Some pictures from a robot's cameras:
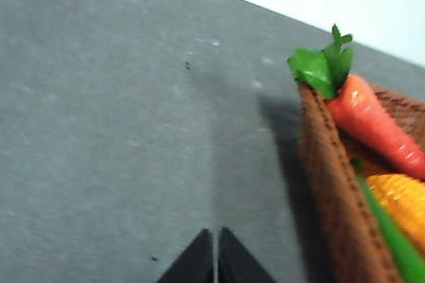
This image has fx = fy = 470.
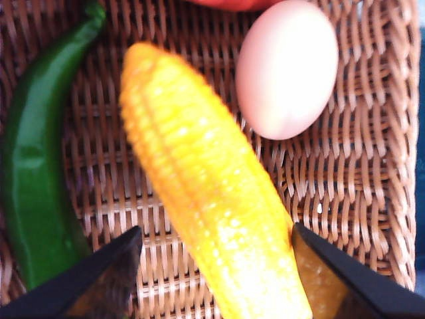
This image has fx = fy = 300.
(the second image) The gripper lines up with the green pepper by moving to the left.
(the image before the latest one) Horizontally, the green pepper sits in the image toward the right.
